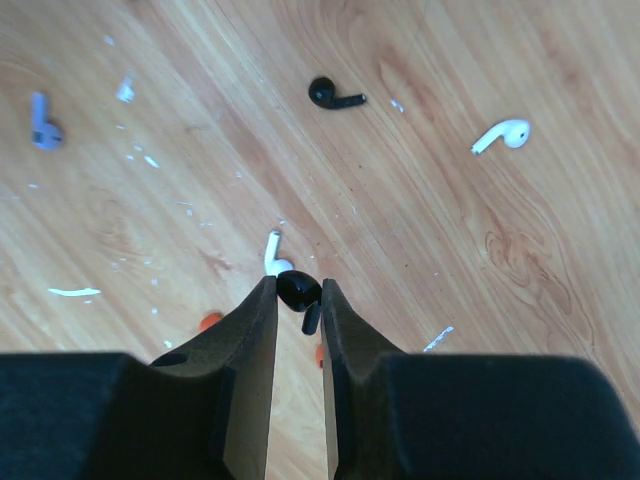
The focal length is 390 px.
Would you say the lavender earbud @ (40, 124) is behind the black earbud @ (295, 288), depth-wise, from the camera's view? Return a boolean.
True

How far back from the lens is the white earbud @ (502, 133)? (Unit: cm)
Around 22.5 centimeters.

Please report the distance between the lens and the point at (317, 285). (Unit: cm)
Around 14.5 centimeters.

Which is nearer to the camera, would you say: the point at (184, 402) or the point at (176, 132)?
The point at (184, 402).

Compute the depth of the point at (593, 33) in camera coordinates. (Unit: cm)
Around 21.5 centimeters.

Does the point at (429, 278) fall at a range of less than 10 centimeters from the camera? Return a boolean.
False

If I'm looking through this camera, how far away is the point at (27, 308)? (Unit: cm)
Around 26.6 centimeters.

Now find how far the lavender earbud @ (40, 124) is from the black earbud @ (295, 288). (Unit: cm)
Around 19.4 centimeters.

